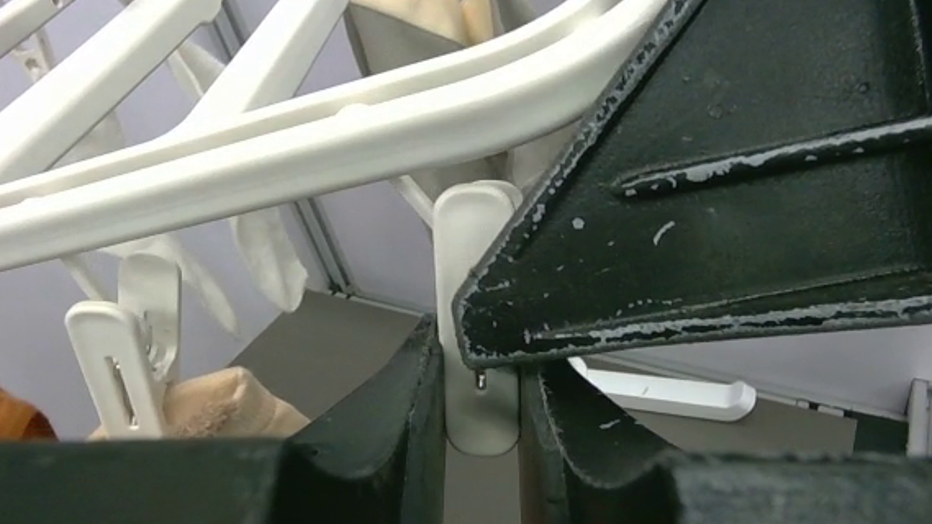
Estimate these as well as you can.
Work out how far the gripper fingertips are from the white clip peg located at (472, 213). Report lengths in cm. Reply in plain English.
The gap from the gripper tips to the white clip peg located at (472, 213) is around 4.9 cm.
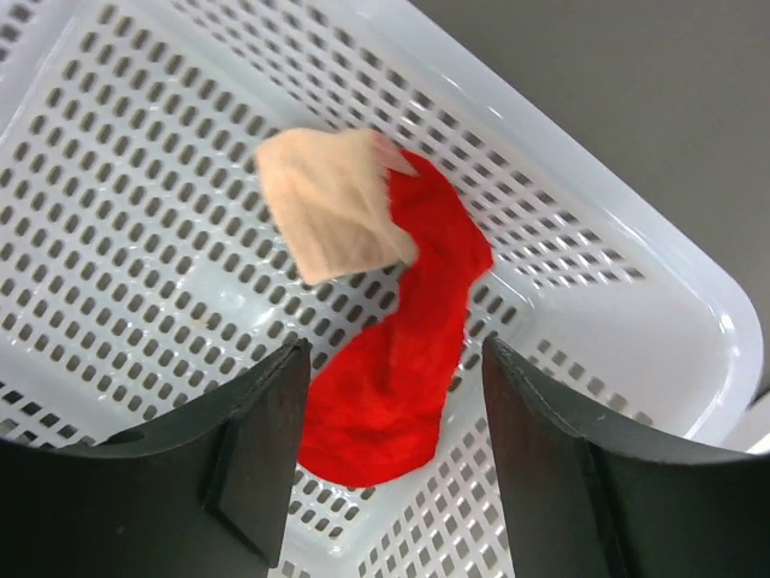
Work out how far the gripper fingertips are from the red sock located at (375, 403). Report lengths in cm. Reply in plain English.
The gap from the gripper tips to the red sock located at (375, 403) is around 7.8 cm.
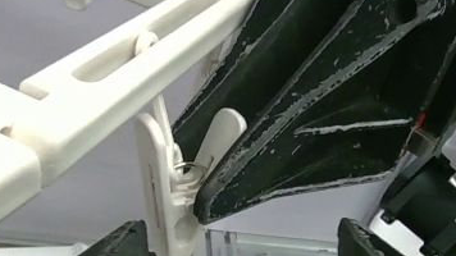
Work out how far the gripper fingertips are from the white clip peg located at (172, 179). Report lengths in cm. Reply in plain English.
The gap from the gripper tips to the white clip peg located at (172, 179) is around 2.5 cm.
